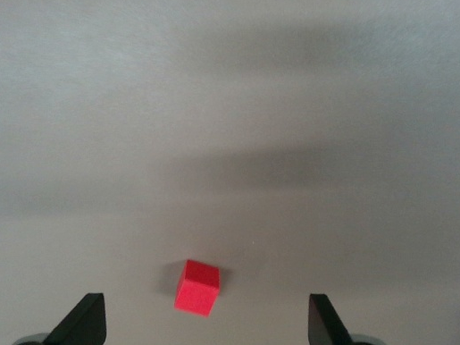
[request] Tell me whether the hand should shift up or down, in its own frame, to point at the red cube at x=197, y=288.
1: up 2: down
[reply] 2
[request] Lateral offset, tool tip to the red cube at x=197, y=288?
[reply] left 1.9 cm
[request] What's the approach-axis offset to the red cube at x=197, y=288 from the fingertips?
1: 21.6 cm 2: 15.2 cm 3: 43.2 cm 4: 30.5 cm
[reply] 2
